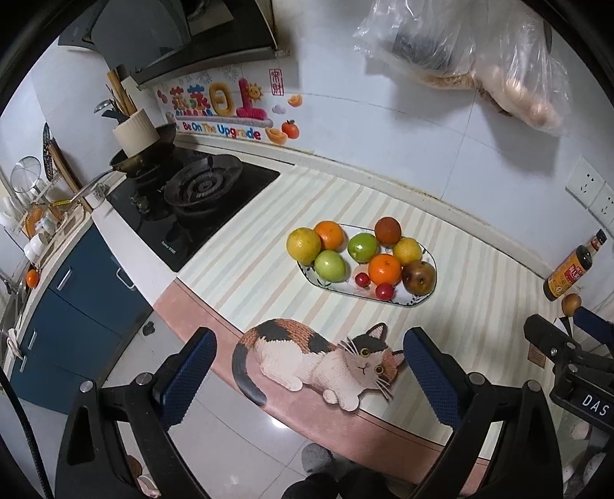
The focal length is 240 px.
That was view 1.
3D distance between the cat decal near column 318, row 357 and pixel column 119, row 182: 1.10 metres
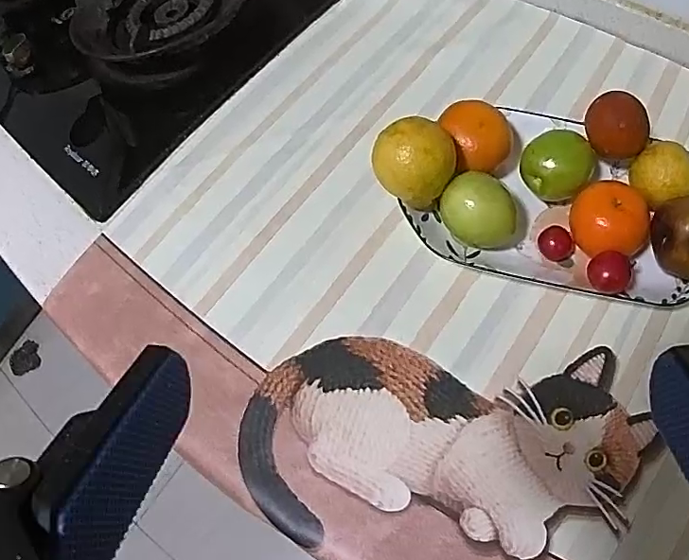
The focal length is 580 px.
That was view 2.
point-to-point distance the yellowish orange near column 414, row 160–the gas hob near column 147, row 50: 0.33 metres
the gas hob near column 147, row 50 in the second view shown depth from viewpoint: 0.54 metres
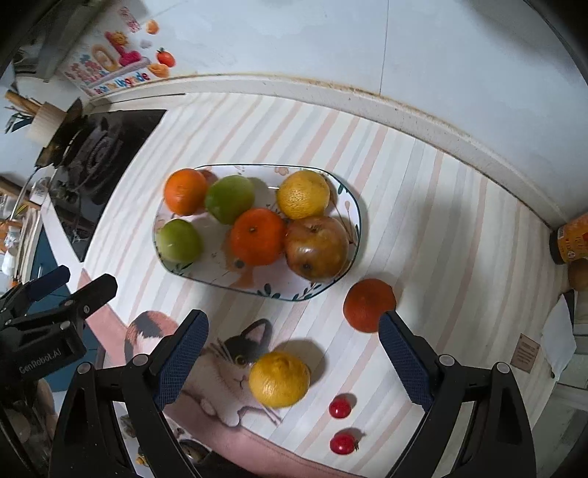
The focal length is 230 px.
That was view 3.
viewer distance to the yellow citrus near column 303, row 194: 0.22 metres
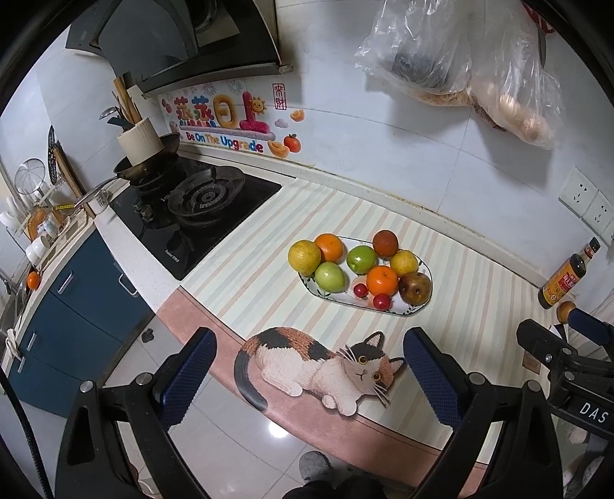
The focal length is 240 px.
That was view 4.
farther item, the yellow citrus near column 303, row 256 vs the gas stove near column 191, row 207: the gas stove
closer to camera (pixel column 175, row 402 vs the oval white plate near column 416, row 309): pixel column 175, row 402
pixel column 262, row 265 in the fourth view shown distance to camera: 0.51 metres
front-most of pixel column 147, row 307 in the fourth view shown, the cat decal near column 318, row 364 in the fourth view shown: the cat decal near column 318, row 364 in the fourth view shown
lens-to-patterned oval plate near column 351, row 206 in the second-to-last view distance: 0.25 metres
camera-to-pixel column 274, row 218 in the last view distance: 0.60 metres
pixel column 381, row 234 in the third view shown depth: 0.26 metres
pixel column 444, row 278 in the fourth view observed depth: 0.47 metres
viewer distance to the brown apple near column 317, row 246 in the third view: 0.19 metres
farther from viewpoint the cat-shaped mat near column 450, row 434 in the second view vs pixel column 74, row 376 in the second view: pixel column 74, row 376 in the second view
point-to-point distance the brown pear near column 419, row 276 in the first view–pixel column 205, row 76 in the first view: 0.86 metres
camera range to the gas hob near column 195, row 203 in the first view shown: 0.54 metres
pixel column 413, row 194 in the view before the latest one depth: 0.26 metres
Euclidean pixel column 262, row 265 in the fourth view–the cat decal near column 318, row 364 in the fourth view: 0.25 metres
